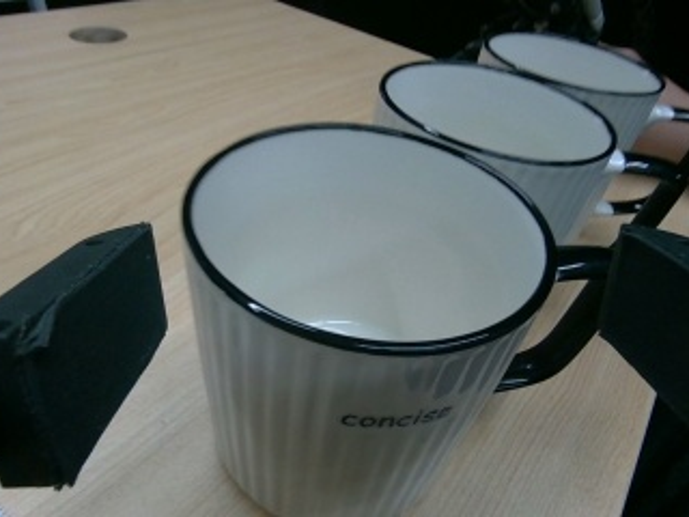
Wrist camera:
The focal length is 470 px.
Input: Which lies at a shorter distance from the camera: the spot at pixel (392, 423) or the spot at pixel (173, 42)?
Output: The spot at pixel (392, 423).
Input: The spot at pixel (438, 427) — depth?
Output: Approx. 10.7 centimetres.
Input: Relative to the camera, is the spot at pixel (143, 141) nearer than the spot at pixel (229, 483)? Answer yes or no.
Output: No.
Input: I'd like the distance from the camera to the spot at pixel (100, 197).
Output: Approx. 26.6 centimetres.
